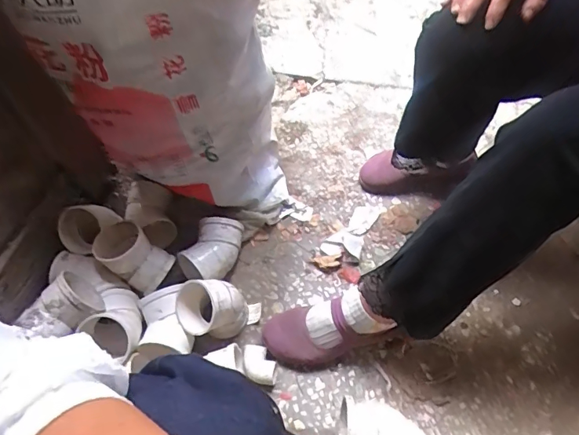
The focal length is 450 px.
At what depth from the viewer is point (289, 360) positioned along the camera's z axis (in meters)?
0.72

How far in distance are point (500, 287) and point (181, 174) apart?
1.880ft

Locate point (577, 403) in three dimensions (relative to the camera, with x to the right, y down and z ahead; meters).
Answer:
(0.426, 0.275, 0.662)

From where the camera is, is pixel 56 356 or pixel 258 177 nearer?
pixel 56 356

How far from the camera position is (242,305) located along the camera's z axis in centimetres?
72.1

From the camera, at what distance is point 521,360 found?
2.324ft

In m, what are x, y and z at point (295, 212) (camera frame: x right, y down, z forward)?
(0.012, -0.010, 0.886)

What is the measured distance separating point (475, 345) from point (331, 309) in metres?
0.25

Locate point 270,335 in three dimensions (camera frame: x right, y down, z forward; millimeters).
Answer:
(-31, 188, 713)

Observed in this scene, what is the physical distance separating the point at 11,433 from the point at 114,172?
0.76 m

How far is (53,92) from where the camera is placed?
2.096ft

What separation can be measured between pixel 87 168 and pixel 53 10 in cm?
38.2

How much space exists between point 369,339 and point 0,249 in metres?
0.57

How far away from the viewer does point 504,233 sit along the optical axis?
0.48 m

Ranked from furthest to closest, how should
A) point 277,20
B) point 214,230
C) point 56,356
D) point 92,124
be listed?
1. point 277,20
2. point 214,230
3. point 92,124
4. point 56,356

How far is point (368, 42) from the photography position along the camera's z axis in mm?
1250

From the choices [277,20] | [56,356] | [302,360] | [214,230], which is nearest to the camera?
[56,356]

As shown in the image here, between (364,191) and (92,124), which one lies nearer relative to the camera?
(92,124)

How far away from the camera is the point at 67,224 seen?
0.74m

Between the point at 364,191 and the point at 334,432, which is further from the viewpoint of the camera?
the point at 364,191

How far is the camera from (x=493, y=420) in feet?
2.17

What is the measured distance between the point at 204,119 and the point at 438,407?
0.56 meters

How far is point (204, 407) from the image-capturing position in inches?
10.06
